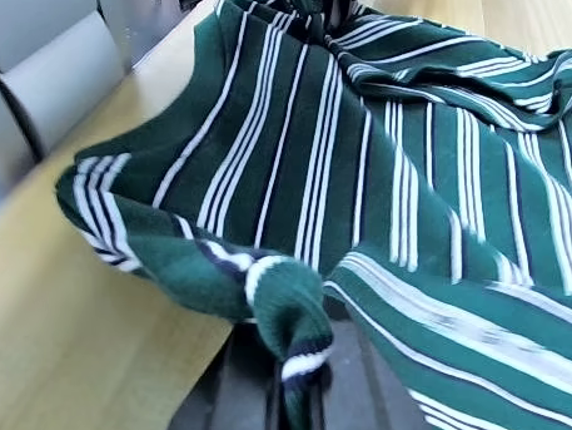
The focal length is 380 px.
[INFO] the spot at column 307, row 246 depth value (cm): 13.3
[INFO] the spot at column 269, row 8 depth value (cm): 22.2
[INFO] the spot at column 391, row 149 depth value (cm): 16.5
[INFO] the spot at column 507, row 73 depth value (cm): 21.1
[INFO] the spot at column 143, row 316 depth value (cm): 11.7
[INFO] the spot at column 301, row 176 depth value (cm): 15.5
